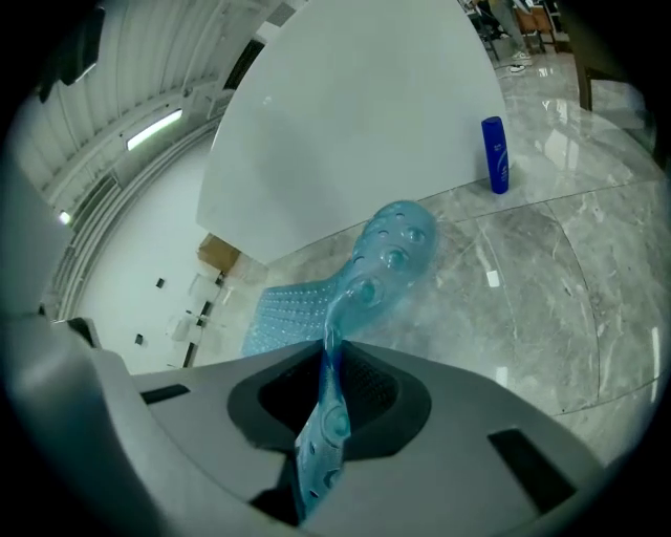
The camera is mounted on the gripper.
(1) Of pixel (469,346) and pixel (199,299), which one is farther from the camera? Tell me briefly.
Solution: pixel (199,299)
(2) Tell me how far into the scene pixel (225,321) sits, measured from the camera. Answer in a sentence.
Solution: It's roughly 1226 mm from the lens.
(3) Give me the range from the camera to pixel (467,275). Tell me briefly.
Solution: Roughly 252 mm from the viewpoint.
(4) Is pixel (307,296) farther from the camera than pixel (258,308)? Reply YES or NO.
Solution: NO.
(5) distance from camera to pixel (257,164)? Answer in a sentence.
Solution: The depth is 424 mm.
(6) Tell me the distance between pixel (307,296) and pixel (469,346). Tell me briefly.
Solution: Straight line: 479 mm.
(7) What distance is there between pixel (467,275) and pixel (225,321)? Answer in a sentence.
Solution: It comes to 1651 mm.
